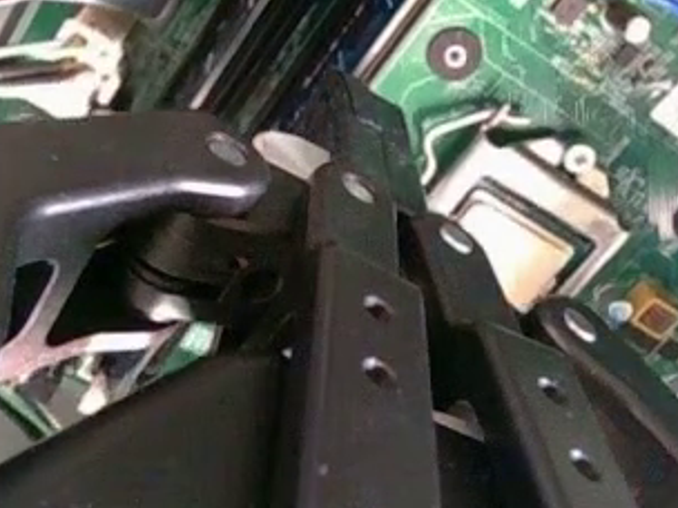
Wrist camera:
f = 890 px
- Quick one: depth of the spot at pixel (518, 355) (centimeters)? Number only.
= 10.2
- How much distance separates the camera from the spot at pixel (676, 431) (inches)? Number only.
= 4.4
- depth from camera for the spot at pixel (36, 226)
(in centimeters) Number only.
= 9.0
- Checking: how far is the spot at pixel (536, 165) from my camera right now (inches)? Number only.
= 8.0
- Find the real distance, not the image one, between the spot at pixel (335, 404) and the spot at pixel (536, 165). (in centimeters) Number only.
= 13.6
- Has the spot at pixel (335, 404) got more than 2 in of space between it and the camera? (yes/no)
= Yes.
